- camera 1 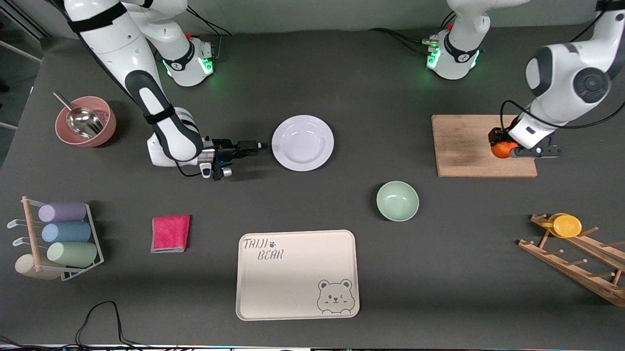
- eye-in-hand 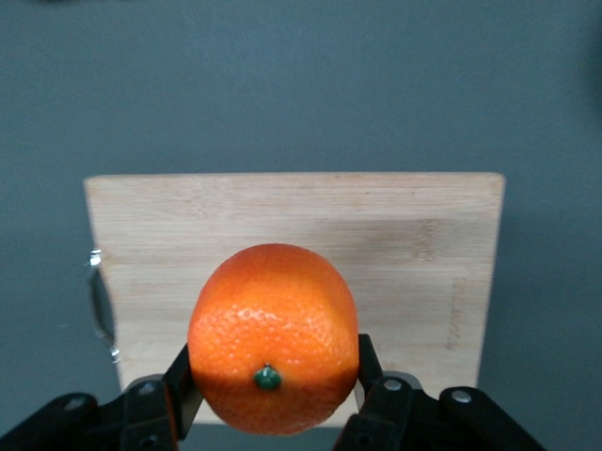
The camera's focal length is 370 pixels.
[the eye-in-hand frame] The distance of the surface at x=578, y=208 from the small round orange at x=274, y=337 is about 297 mm.
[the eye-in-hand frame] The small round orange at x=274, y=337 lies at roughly 118 mm from the camera.
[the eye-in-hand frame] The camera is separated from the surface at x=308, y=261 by 141 mm.
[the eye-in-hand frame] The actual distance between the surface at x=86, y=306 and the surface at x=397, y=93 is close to 330 mm.
